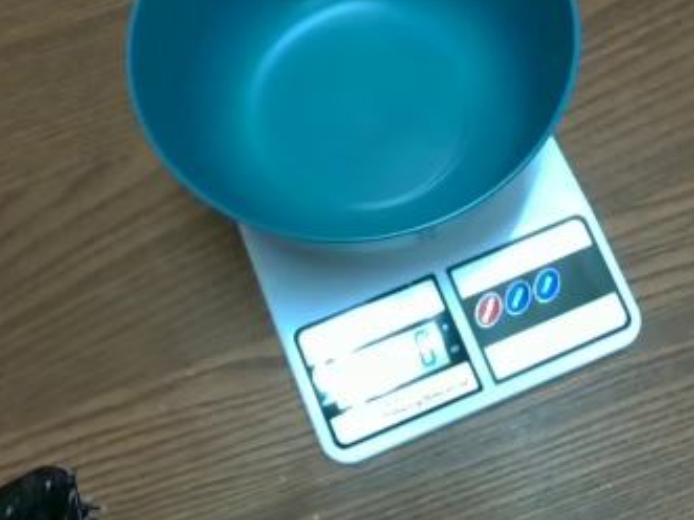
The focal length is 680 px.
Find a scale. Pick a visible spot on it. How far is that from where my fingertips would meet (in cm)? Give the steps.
Where the fingertips would meet: pixel (408, 509), depth ≈ 9.5 cm
Scale: pixel (435, 319), depth ≈ 30.0 cm
Ahead = object depth - fingertip depth = 30.0 - 9.5 = 20.5 cm
Right of the fingertips ≈ 1.0 cm
Down from the fingertips ≈ -1.1 cm
Total distance = sqrt(ahead^2 + right^2 + down^2) = sqrt(20.5^2 + 1.0^2 + (-1.1)^2) = 20.6 cm
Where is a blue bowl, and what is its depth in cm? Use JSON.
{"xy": [355, 28], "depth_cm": 31.7}
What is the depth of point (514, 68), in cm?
29.7
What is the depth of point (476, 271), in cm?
30.4
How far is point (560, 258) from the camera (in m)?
0.306
